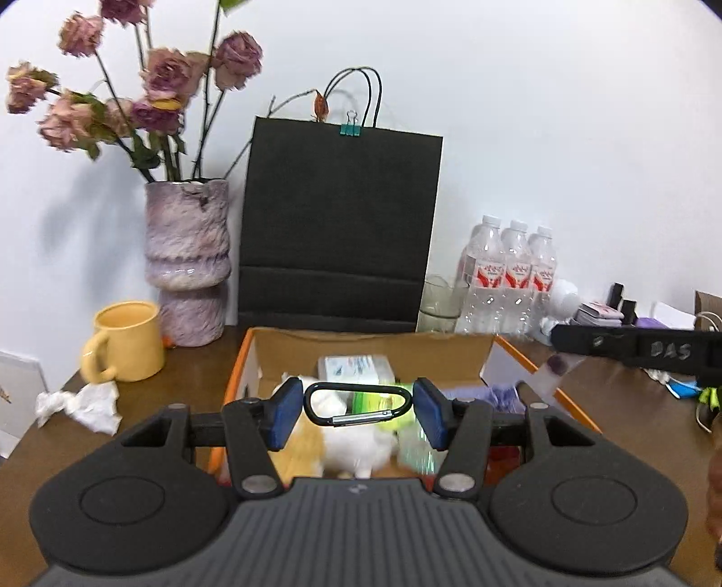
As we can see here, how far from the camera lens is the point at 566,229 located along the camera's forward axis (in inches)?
23.50

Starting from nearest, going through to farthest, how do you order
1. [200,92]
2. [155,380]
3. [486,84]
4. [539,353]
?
[155,380] < [200,92] < [486,84] < [539,353]

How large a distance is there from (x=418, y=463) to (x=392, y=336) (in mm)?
180

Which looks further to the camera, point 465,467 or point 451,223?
point 451,223

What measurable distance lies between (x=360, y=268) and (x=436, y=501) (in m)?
0.404

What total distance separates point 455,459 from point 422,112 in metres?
0.554

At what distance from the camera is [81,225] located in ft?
1.510

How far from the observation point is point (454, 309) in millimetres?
547

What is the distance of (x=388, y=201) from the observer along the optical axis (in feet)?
1.391

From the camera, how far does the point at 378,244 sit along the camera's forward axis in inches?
17.33

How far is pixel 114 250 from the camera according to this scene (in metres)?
0.488

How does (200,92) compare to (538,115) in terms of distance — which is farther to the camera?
(538,115)

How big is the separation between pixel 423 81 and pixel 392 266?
1.070 ft

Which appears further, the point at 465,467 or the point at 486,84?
the point at 486,84

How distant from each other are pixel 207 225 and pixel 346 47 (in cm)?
36.1

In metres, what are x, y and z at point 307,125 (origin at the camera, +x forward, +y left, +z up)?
(0.390, 0.068, 0.230)

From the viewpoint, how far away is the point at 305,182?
0.409m

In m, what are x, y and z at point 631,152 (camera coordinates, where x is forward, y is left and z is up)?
(0.551, -0.652, 0.362)

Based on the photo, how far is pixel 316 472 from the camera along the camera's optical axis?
22.1cm

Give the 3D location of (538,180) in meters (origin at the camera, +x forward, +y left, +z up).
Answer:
(0.553, -0.343, 0.235)

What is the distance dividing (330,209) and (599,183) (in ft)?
1.969

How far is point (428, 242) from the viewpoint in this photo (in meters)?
0.440

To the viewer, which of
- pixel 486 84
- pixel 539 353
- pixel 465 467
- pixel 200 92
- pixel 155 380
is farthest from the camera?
pixel 539 353
